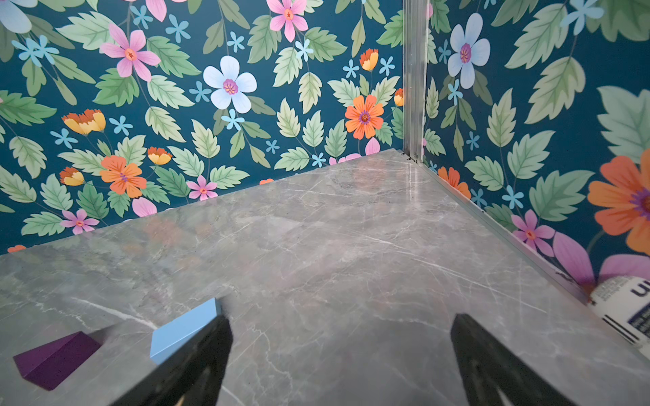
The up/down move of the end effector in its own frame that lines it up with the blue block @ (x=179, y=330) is 0.122 metres down.
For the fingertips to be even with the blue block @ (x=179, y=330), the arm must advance 0.085 metres.
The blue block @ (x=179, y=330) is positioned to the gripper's left.
